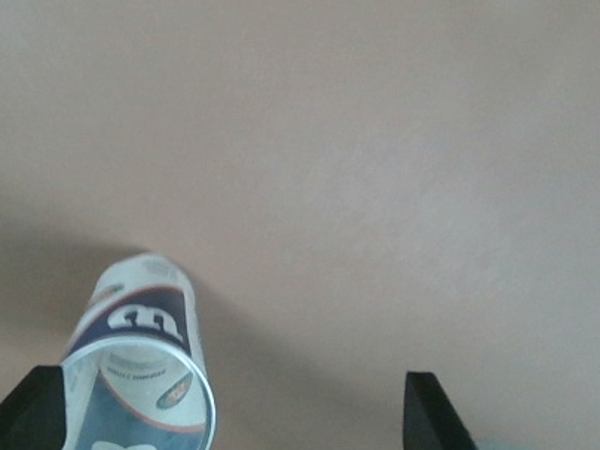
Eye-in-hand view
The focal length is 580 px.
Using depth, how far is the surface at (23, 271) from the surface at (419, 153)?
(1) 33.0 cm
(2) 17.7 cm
(1)
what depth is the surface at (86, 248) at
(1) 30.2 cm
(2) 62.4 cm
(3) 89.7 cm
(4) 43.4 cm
(4)
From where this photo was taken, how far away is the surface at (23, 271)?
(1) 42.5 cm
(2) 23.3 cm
(1)
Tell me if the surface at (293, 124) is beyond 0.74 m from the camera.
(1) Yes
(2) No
(2)
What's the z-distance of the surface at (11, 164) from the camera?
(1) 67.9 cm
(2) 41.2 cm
(2)
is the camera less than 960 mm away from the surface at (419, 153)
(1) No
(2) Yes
(2)
